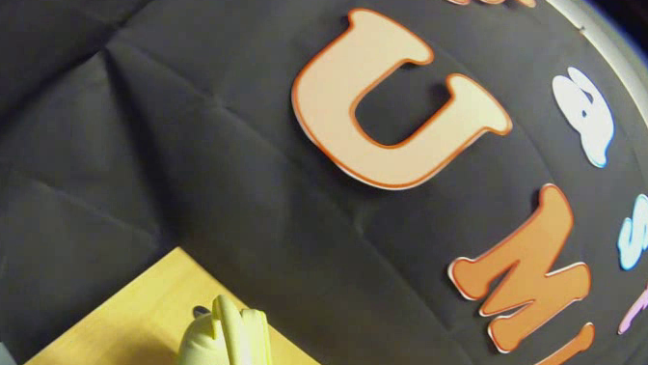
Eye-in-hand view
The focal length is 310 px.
Please report the distance between the lens and the surface at column 240, row 23.

509 millimeters

Between the surface at column 350, row 309 and the surface at column 255, row 140, what's the distance?

442 millimeters

What depth would a depth sensor at the camera report for the surface at column 220, row 242?

618 millimeters

Is the separation between the surface at column 255, row 140 and the camera under 1300 millimeters? Yes or no?

yes

